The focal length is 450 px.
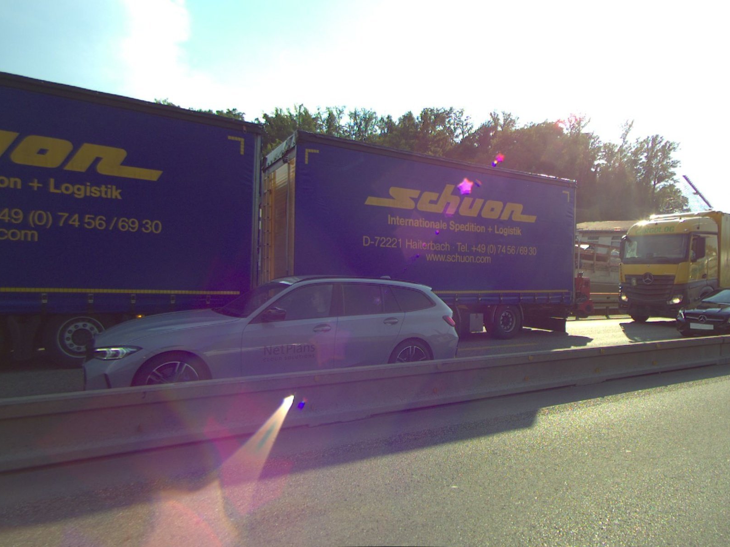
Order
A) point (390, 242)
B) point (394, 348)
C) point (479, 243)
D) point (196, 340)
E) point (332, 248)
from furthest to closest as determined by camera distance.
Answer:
point (479, 243), point (390, 242), point (332, 248), point (394, 348), point (196, 340)

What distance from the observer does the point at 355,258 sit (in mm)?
8887

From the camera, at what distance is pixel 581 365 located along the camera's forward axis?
6.48 metres

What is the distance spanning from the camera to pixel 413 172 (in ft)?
31.3

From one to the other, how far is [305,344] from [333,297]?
900 mm

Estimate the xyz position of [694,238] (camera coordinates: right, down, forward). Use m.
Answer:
(11.08, -1.13, 14.41)

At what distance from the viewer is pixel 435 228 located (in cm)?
981

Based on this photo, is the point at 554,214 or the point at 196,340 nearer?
the point at 196,340

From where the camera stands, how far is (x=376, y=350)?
5.65 metres

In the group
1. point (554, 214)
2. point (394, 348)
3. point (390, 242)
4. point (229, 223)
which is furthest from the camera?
point (554, 214)

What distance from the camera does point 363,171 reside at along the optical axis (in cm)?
897

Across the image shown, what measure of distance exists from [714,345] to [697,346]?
0.63 metres

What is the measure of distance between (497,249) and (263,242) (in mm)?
5409

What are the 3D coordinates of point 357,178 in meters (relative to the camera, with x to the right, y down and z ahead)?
(-0.13, -1.80, 8.94)

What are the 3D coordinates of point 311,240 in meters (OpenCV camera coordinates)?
(-0.99, -0.58, 8.46)

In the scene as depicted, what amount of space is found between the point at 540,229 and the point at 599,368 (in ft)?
17.8

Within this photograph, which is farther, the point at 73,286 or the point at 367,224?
the point at 367,224

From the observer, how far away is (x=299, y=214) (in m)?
8.36

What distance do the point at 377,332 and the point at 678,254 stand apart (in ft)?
45.0

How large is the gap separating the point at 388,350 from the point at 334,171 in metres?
4.18

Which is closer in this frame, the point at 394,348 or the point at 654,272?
the point at 394,348

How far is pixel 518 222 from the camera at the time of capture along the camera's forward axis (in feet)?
36.0

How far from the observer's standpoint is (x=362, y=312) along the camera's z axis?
5683 mm
